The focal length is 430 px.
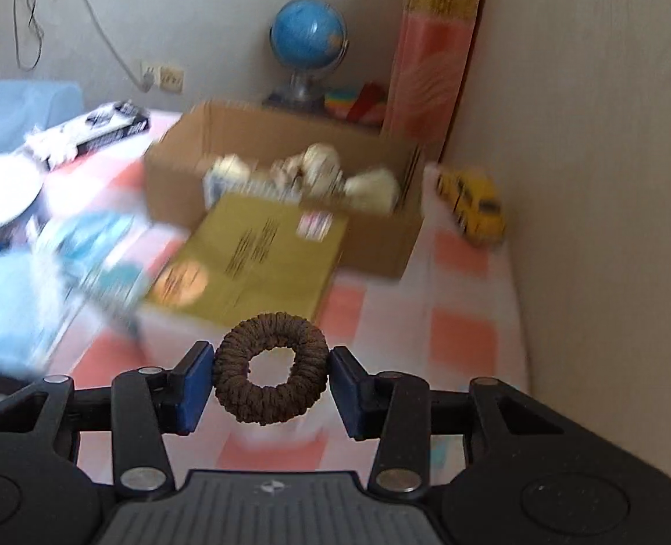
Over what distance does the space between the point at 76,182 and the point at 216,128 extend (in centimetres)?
16.3

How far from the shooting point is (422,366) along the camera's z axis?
11.68 inches

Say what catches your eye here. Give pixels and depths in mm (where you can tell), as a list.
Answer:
- yellow toy car (474,207): 416 mm
- brown knitted hair scrunchie (270,370)

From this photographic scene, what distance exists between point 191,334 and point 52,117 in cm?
85.5

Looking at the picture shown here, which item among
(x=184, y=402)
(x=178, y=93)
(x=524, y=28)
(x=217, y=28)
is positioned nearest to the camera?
(x=184, y=402)

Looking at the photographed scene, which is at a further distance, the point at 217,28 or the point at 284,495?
the point at 217,28

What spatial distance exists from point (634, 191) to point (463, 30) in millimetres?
685

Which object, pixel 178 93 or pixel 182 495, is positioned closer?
pixel 182 495

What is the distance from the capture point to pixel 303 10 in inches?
37.84

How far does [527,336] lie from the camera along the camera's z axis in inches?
13.16

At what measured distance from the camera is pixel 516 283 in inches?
15.24

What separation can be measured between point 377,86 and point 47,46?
125.9 centimetres

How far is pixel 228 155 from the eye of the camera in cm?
44.4

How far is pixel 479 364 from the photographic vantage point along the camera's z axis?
305 millimetres

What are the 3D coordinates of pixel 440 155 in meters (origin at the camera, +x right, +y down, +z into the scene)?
(0.244, -0.261, 0.944)

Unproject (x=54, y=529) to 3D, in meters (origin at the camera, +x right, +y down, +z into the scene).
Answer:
(-0.033, 0.033, 0.038)

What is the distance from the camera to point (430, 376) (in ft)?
0.953

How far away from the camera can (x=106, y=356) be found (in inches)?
10.02
